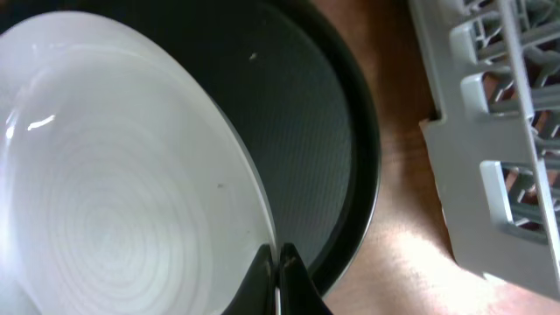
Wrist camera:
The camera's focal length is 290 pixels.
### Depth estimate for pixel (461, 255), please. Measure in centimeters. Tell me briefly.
From the lens, pixel (461, 255) is about 29.0 cm away.

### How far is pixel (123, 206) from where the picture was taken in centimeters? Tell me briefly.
Along the camera's viewing axis, pixel (123, 206) is 14.2 cm out.

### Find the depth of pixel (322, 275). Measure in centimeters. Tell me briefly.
Pixel (322, 275) lies at roughly 27.3 cm from the camera.

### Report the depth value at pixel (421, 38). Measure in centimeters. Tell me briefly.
Along the camera's viewing axis, pixel (421, 38) is 26.4 cm out.

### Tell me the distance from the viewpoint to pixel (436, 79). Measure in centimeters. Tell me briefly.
Pixel (436, 79) is at a depth of 25.1 cm.

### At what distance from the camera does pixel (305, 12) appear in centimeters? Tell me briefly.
The distance from the camera to pixel (305, 12) is 25.4 cm.

